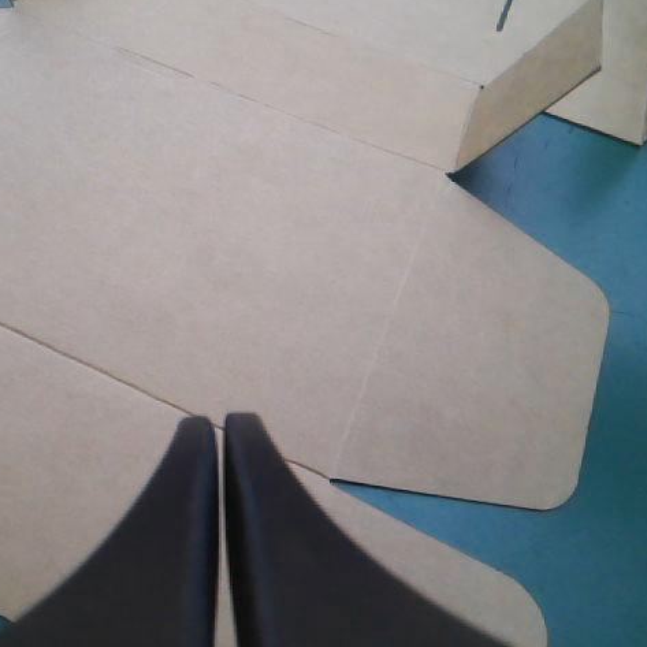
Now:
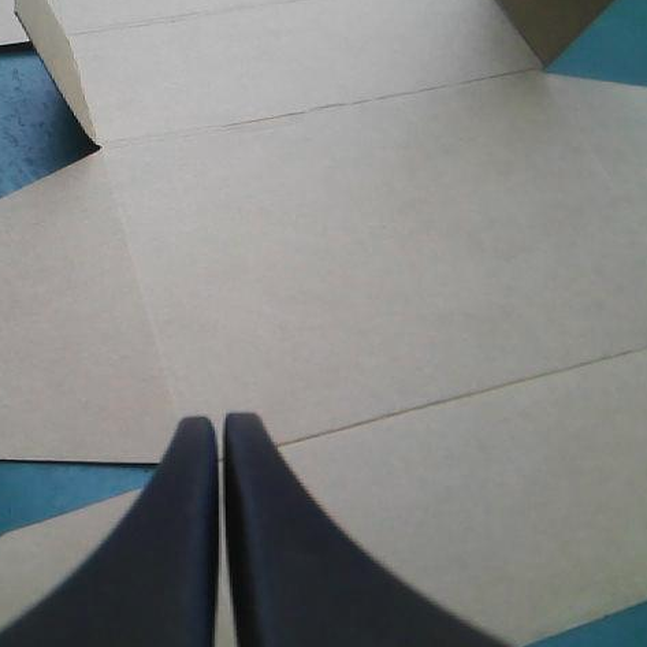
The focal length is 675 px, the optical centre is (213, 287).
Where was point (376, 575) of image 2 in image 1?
on the gripper
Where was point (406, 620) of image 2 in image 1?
on the gripper
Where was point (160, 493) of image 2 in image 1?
on the gripper
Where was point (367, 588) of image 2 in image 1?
on the gripper
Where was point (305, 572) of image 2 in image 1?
on the gripper
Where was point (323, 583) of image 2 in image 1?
on the gripper
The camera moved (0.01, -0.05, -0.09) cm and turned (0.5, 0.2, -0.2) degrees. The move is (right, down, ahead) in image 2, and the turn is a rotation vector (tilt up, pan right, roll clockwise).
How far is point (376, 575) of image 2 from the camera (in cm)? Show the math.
Match in image 1: it moves with the camera, so can't triangulate
Depth by eye: about 7.0 cm
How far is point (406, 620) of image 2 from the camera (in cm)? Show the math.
Match in image 1: it moves with the camera, so can't triangulate
Depth by eye: about 6.1 cm
